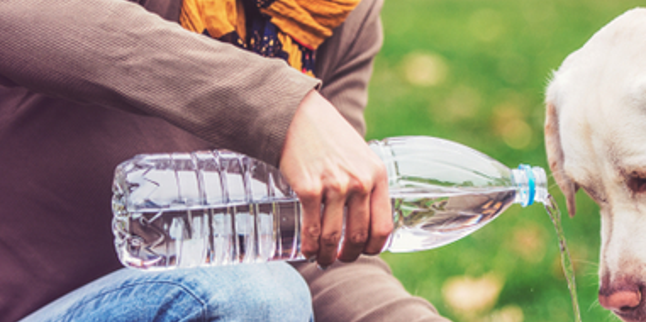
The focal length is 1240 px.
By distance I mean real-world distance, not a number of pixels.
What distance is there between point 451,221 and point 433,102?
4861 mm

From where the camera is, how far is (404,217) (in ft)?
9.61

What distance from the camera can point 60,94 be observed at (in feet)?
7.11

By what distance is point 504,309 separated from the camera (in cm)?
468

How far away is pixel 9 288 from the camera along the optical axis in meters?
2.69

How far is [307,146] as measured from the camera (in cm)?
207

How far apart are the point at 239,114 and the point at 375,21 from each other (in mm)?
1272

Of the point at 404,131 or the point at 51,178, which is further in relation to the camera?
the point at 404,131

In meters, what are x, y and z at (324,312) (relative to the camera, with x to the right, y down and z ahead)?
(0.01, 0.36, 2.99)

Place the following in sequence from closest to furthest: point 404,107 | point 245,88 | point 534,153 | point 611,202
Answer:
point 245,88, point 611,202, point 534,153, point 404,107

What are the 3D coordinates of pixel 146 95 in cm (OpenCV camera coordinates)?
(-29, -11, 207)

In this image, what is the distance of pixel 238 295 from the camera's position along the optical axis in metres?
2.37

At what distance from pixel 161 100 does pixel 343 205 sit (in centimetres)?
35

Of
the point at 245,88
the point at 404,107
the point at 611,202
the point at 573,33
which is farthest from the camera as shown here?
the point at 573,33

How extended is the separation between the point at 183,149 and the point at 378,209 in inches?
26.2

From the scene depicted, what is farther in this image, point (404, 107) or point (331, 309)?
point (404, 107)

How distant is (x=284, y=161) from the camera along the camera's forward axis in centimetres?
207

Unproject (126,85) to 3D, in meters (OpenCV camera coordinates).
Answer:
(-0.32, -0.13, 2.08)

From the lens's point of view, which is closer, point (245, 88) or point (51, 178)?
point (245, 88)

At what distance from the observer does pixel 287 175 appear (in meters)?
2.08

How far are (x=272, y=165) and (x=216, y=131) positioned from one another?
4.4 inches

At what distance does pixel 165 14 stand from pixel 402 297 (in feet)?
2.92

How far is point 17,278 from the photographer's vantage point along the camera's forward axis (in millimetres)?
2687
